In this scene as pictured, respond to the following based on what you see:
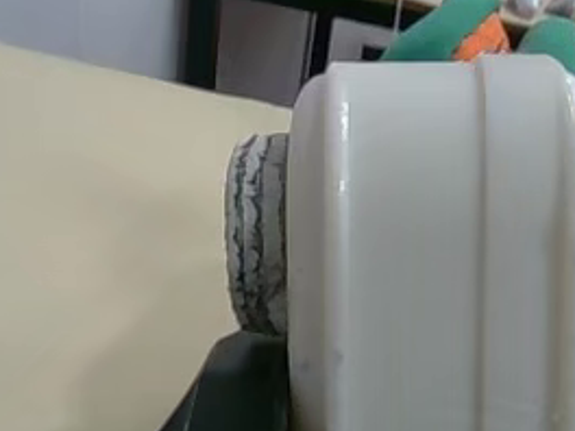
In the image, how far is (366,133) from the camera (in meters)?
0.073

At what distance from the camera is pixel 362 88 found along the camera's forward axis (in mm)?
75

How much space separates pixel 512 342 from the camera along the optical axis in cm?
6.8

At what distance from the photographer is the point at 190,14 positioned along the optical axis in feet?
4.046

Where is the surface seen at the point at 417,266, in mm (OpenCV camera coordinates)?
(11, 4, 70)

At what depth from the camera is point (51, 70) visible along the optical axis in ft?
2.792

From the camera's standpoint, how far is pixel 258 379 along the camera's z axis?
0.076m

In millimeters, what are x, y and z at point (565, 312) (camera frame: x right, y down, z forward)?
(23, 8, 68)

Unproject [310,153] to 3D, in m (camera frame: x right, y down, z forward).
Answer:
(0.002, -0.005, 0.074)

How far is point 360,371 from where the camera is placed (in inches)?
2.72

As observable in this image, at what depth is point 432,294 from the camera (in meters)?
0.070

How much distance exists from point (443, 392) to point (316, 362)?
0.011m

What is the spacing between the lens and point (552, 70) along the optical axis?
7.4cm
